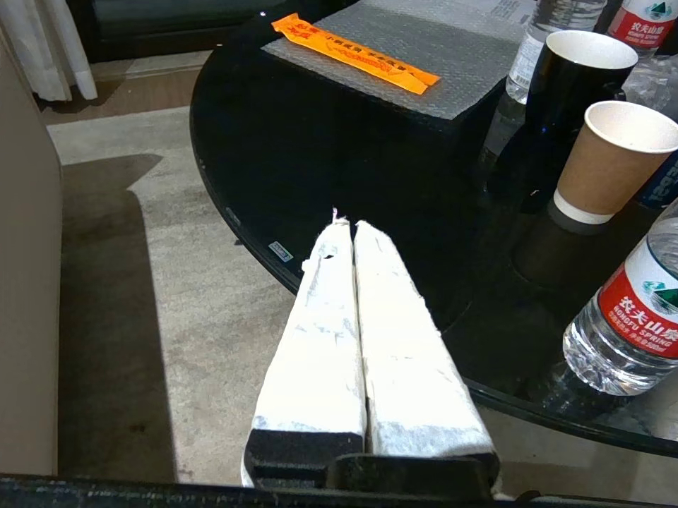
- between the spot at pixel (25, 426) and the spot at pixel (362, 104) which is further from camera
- The spot at pixel (362, 104)
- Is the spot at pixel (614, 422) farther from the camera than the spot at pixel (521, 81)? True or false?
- False
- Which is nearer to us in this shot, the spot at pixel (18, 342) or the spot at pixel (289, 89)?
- The spot at pixel (18, 342)
